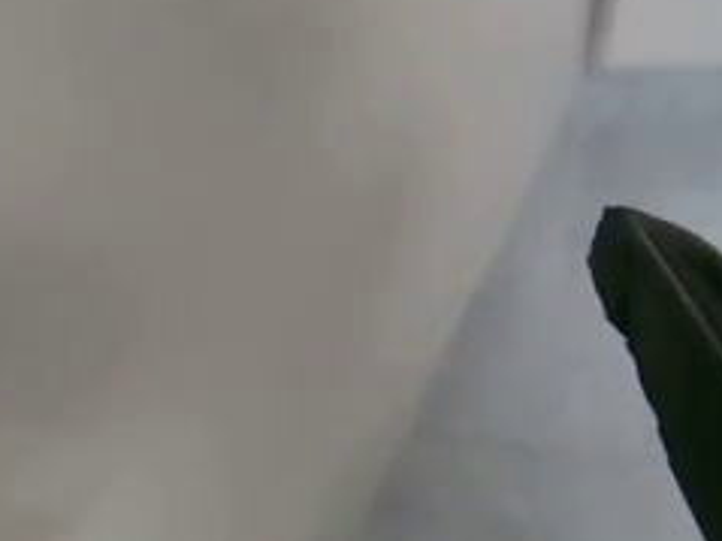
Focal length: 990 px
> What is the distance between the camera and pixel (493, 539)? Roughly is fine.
approximately 705 millimetres
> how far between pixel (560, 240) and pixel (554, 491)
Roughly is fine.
approximately 179 millimetres
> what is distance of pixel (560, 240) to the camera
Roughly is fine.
approximately 761 millimetres
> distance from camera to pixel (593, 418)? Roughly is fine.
approximately 720 millimetres
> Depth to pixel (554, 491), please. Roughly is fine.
approximately 709 millimetres
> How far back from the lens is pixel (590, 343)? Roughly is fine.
approximately 738 millimetres
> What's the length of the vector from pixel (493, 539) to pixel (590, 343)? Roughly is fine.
approximately 152 millimetres
